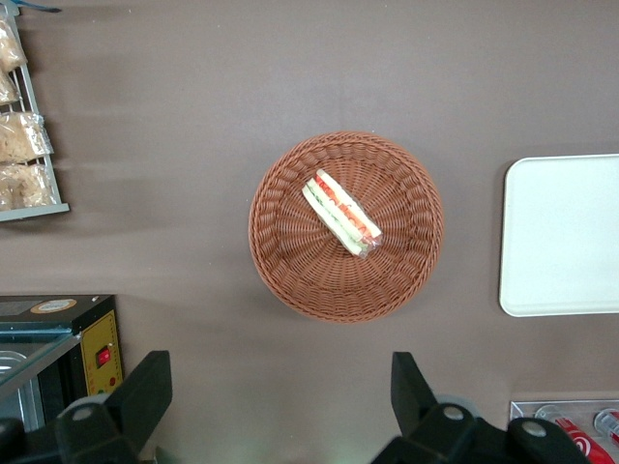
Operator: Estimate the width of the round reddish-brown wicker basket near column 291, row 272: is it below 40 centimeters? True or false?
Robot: true
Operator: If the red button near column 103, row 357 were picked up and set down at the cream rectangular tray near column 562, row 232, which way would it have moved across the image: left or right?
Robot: right
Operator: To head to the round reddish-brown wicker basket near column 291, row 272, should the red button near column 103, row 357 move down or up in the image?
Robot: up
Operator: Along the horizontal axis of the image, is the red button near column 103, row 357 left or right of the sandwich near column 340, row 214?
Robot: left
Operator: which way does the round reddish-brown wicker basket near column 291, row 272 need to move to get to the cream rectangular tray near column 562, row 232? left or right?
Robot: right
